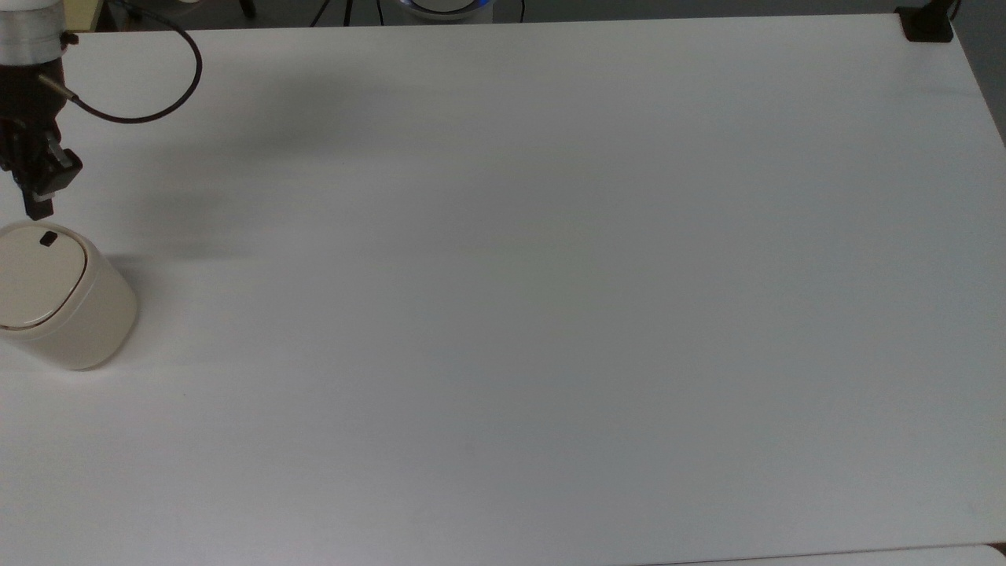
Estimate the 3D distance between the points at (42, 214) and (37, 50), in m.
0.19
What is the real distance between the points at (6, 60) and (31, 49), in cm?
2.0
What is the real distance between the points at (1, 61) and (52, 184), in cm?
12.3
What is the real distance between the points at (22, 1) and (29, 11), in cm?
0.8
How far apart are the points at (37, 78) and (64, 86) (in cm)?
2.8
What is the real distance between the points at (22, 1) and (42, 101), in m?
0.09
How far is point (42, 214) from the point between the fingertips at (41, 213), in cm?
1.8
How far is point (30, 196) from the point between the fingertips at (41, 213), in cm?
3.3
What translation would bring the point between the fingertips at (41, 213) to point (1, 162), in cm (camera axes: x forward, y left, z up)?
-3.2, 1.8, 4.7
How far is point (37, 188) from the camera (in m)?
0.68
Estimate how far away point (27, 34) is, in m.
0.58
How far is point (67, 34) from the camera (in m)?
0.62
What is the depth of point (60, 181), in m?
0.67
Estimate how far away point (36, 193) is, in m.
0.69
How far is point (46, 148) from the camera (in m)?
0.65
